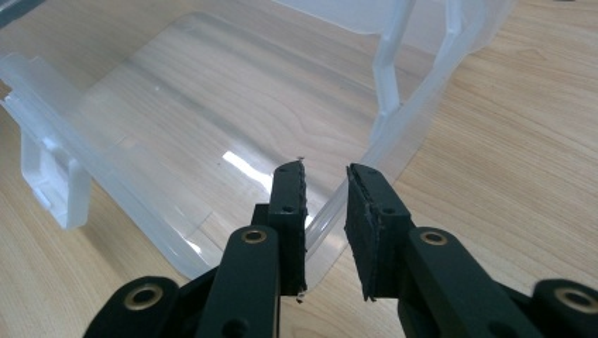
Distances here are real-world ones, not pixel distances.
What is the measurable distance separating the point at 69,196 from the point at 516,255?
0.259 meters

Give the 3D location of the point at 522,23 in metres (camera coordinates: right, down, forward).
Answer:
(0.199, -0.130, 0.269)

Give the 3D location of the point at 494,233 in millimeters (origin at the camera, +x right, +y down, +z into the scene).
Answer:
(122, 39, 189)

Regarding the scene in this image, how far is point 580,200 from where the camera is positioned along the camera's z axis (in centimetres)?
19.1

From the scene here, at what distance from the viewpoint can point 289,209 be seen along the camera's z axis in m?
0.081

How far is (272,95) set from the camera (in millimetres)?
269

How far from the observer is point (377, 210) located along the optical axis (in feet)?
0.257

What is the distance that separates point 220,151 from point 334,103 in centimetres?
10.2

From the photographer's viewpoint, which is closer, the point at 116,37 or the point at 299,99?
the point at 299,99

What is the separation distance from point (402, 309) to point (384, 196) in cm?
2.9

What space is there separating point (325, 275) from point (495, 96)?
190 millimetres

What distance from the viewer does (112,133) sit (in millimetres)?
276

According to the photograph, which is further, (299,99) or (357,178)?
(299,99)

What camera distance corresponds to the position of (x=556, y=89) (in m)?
0.231

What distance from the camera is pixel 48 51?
1.171 ft

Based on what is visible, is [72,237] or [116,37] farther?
[116,37]

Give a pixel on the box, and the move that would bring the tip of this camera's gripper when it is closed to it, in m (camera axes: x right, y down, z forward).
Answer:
[175,106], offset (-0.121, -0.067, 0.168)

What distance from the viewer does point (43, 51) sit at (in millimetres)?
358
